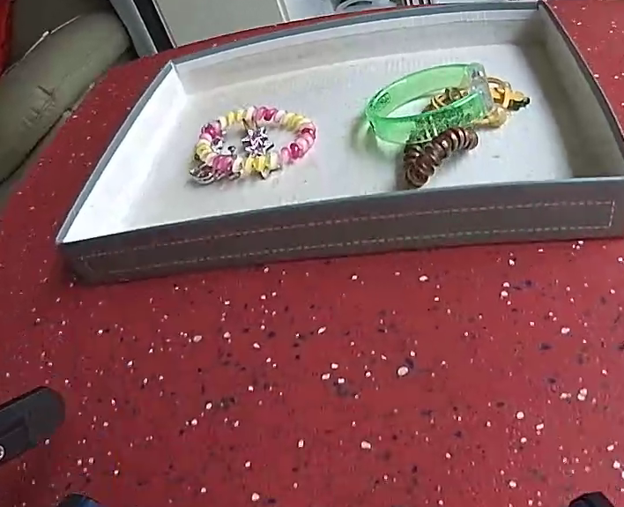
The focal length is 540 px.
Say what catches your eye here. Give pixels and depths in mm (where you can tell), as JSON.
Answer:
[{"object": "green bangle", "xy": [423, 106]}, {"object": "grey tray", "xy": [348, 242], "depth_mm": 250}, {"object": "brown coil tie", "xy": [436, 154]}]

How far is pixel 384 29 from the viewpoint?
37.8 centimetres

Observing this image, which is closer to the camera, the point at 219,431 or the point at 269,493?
the point at 269,493

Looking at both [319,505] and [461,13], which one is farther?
[461,13]

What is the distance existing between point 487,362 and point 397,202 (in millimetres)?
76

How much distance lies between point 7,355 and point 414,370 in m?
0.241

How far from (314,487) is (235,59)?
1.102ft

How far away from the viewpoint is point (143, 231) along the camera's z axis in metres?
0.259

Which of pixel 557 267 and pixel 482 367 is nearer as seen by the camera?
pixel 482 367

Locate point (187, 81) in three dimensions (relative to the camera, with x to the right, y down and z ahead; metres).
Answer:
(-0.102, -0.145, 0.428)

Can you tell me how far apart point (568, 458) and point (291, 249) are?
6.07 inches

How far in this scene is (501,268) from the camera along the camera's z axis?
0.751 ft

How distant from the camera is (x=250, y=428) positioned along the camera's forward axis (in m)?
0.208

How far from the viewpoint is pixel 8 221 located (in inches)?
15.98

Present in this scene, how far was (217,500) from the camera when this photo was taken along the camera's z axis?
0.623 feet

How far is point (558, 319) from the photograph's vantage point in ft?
0.668

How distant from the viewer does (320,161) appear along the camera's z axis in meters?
0.311

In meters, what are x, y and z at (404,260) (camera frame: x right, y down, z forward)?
(0.042, 0.003, 0.247)
